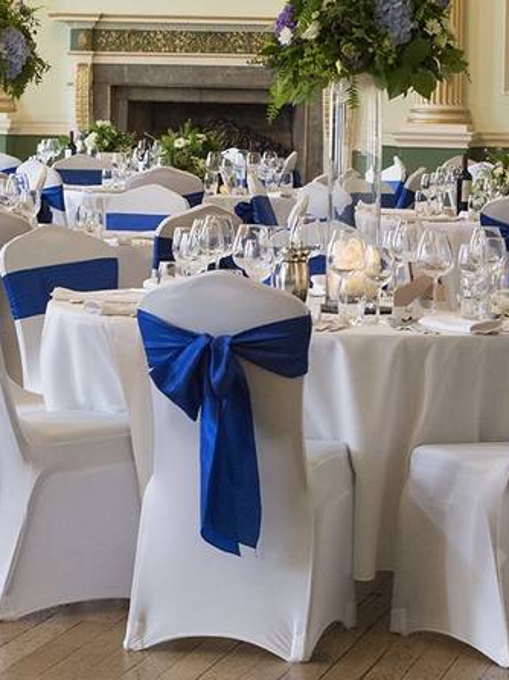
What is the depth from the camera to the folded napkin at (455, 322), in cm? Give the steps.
Edges: (418, 322), (501, 326)
True size across the view ≈ 22.3 cm
Size in pixels = √((501 − 418)² + (326 − 322)²) = 83 px
Focal length ≈ 1810 px
Distance = focal length × true size ÷ size in pixels = 1810 × 22.3 ÷ 83 = 486.3 cm
